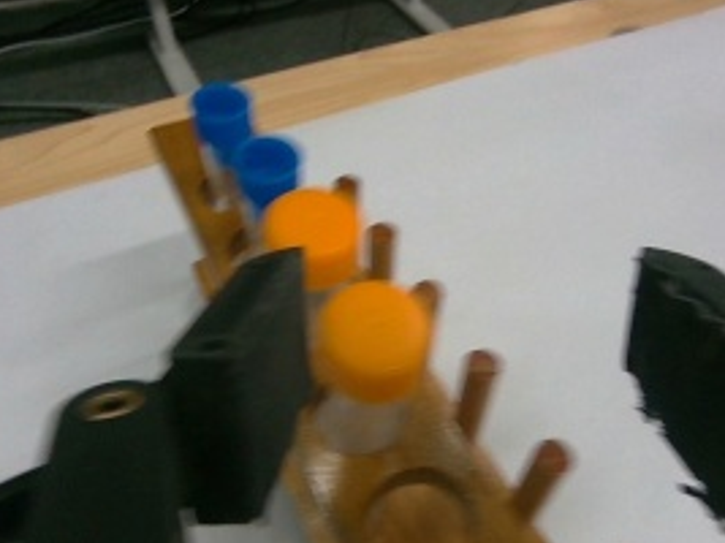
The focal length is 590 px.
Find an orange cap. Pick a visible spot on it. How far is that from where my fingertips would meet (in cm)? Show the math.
Where the fingertips would meet: at (469, 306), depth: about 11.2 cm
Orange cap: at (308, 218), depth: about 12.4 cm
Ahead = object depth - fingertip depth = 12.4 - 11.2 = 1.2 cm
Right of the fingertips: about -3.3 cm
Down from the fingertips: about -1.8 cm
Distance = sqrt(ahead^2 + right^2 + down^2) = sqrt(1.2^2 + (-3.3)^2 + (-1.8)^2) = 3.9 cm
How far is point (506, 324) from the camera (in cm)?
26.6
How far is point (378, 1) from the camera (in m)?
1.878
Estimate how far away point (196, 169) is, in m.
0.196
